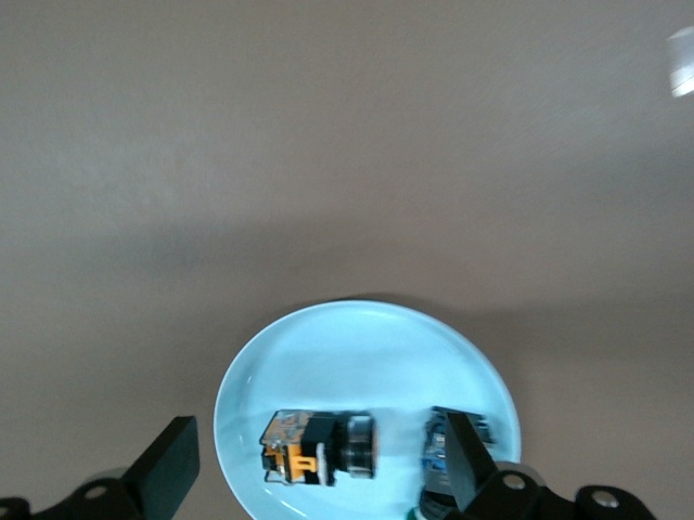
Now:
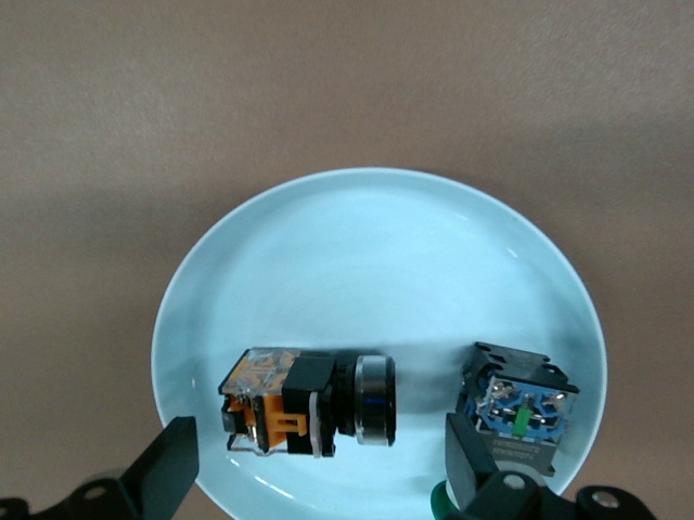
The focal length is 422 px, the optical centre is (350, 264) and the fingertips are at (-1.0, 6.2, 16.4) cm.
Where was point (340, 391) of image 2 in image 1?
[338, 442]
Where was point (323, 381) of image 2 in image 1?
[327, 435]
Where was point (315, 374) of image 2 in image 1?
[322, 429]
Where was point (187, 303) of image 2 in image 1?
[238, 381]
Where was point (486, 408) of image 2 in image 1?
[434, 454]
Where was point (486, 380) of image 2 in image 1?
[435, 434]
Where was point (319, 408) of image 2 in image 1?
[324, 453]
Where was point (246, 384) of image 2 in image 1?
[277, 437]
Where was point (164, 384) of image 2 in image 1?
[221, 435]
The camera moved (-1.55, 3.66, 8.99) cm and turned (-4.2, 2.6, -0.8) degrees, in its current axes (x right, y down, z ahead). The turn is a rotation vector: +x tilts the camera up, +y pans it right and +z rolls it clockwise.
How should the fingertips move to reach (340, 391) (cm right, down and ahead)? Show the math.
Match in image 1: (338, 442)
Lens distortion: small
Corrected for the turn = (338, 442) rotated by (4.2, -2.6, 0.8) degrees = (317, 407)
Parallax in x = 317 - 340 = -23 px
Pixels from centre = 317 - 350 = -33 px
Depth = (focal length * move right - pixels from centre * move ahead) / parallax = (422 * (-1.55) - (-33) * 8.99) / (-23) = (-654.1 - (-296.67)) / (-23) = -357.43 / (-23) = 15.5 cm
Right of the camera = (x - centre x) * depth / focal length = (340 - 350) * 15.5 / 422 = -0.4 cm
Down from the camera = (y - centre y) * depth / focal length = (391 - 264) * 15.5 / 422 = 4.7 cm
From the fingertips = (right, down, depth) - fingertips = (-0.4, 4.7, 15.5) - (-1.0, 6.2, 16.4) = (0.6, -1.5, -0.9) cm
Would the fingertips close on that exact spot? maybe
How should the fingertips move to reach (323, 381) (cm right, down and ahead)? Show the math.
Match in image 1: (327, 435)
Lens distortion: small
Corrected for the turn = (327, 435) rotated by (4.2, -2.6, 0.8) degrees = (306, 400)
Parallax in y = 400 - 381 = 19 px
Pixels from centre = 400 - 264 = 136 px
Depth = (focal length * move down - pixels from centre * move ahead) / parallax = (422 * 3.66 - 136 * 8.99) / 19 = (1544.52 - 1222.64) / 19 = 321.88 / 19 = 16.9 cm
Right of the camera = (x - centre x) * depth / focal length = (323 - 350) * 16.9 / 422 = -1.1 cm
Down from the camera = (y - centre y) * depth / focal length = (381 - 264) * 16.9 / 422 = 4.7 cm
From the fingertips = (right, down, depth) - fingertips = (-1.1, 4.7, 16.9) - (-1.0, 6.2, 16.4) = (-0.1, -1.5, 0.5) cm
Would the fingertips close on that exact spot? maybe
